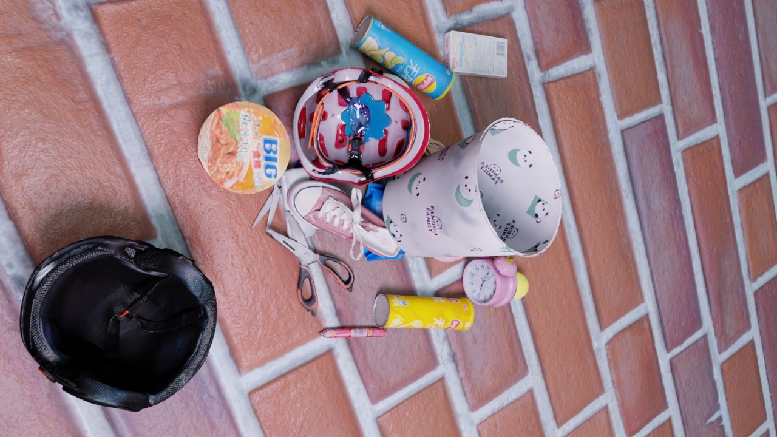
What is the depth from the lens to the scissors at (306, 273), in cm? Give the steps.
Opposite edges: (271, 229), (313, 316)
True size parallel to the image plane ≈ 18.5 cm
Apparent size = sqrt((313 - 271)^2 + (316 - 229)^2) = 97 px
Focal length ≈ 560 px
Depth = focal length * true size / apparent size = 560 * 18.5 / 97 = 106.8 cm
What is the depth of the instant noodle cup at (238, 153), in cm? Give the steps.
Opposite edges: (197, 147), (290, 147)
True size parallel to the image plane ≈ 15.9 cm
Apparent size = 290 - 197 = 93 px
Depth = focal length * true size / apparent size = 560 * 15.9 / 93 = 95.7 cm
